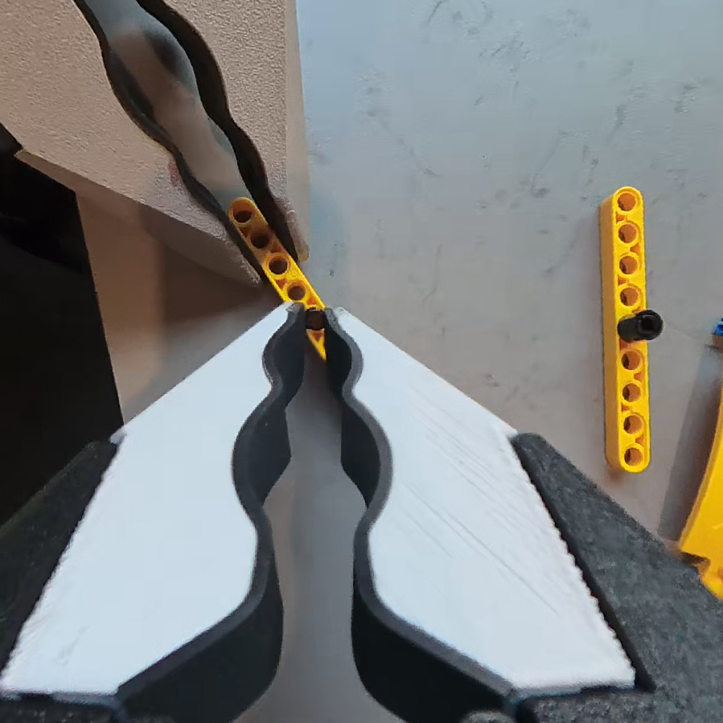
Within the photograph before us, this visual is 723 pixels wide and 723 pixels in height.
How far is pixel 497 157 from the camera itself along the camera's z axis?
176 millimetres

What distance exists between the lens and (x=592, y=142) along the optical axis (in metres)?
0.18

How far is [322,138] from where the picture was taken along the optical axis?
0.569ft

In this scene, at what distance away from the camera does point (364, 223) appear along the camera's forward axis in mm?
173

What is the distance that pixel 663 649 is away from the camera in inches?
2.71

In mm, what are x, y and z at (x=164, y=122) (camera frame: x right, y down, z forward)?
(-53, -63, 171)

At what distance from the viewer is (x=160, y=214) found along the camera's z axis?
0.446ft

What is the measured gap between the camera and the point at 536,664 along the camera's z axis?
66 mm

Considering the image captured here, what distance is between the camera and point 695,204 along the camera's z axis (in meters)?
0.18

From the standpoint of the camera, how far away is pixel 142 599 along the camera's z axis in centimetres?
7.0
